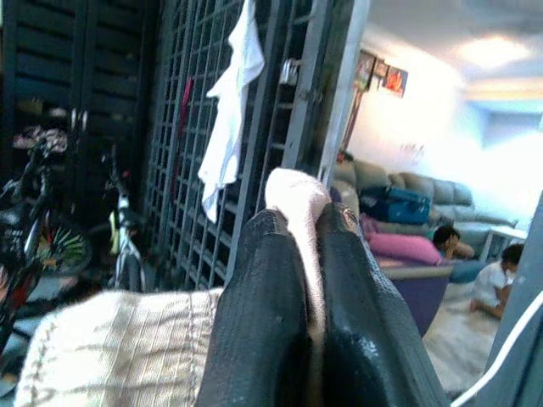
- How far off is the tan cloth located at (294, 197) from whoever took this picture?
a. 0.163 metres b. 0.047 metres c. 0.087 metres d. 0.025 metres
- c
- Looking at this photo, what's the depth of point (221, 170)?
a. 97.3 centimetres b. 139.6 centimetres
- a
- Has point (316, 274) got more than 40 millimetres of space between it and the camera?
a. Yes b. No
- a
